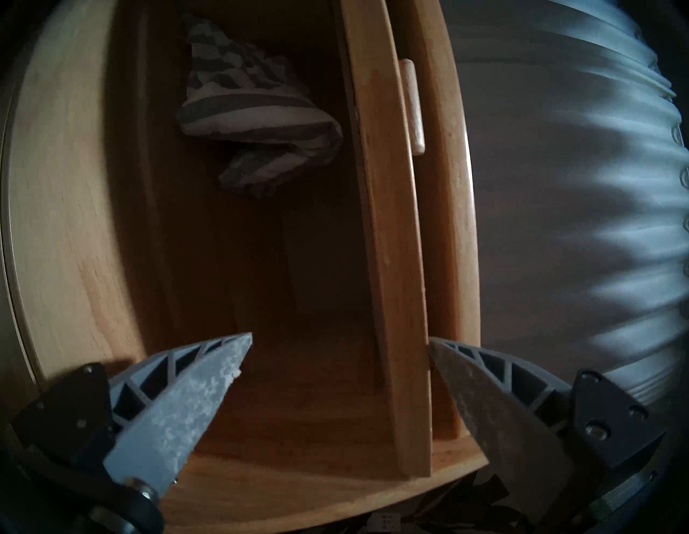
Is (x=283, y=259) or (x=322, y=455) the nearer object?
(x=322, y=455)

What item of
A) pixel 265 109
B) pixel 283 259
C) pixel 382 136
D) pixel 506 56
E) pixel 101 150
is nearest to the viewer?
pixel 382 136

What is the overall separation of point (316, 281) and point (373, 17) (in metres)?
0.37

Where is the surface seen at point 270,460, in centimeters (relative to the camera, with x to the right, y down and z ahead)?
(-4.5, 12.5, 15.2)

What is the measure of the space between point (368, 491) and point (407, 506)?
43.51 inches

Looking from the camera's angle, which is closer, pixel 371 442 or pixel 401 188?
pixel 401 188

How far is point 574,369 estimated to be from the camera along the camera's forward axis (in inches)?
37.55

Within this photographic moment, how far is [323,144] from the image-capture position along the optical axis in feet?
0.73

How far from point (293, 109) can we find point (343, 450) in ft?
0.81

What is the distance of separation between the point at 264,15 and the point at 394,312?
318 mm

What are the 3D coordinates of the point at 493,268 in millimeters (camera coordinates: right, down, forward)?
(571, 14, 940)

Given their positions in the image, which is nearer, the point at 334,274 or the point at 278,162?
the point at 278,162

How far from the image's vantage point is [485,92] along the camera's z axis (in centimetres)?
83.7

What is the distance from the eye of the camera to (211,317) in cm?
22.4

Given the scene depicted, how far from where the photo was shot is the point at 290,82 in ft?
0.86

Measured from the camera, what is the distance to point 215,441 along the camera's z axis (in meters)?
0.17

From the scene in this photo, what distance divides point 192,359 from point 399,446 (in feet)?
0.36

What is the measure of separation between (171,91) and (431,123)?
208mm

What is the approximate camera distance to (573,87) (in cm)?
77.8

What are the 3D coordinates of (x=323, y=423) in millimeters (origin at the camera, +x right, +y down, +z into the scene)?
(-13, 116, 183)

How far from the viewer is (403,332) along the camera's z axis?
113 mm

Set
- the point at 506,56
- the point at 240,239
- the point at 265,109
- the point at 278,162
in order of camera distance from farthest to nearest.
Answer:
the point at 506,56 > the point at 240,239 > the point at 278,162 > the point at 265,109

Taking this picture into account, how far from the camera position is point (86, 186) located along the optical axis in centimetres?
11.8
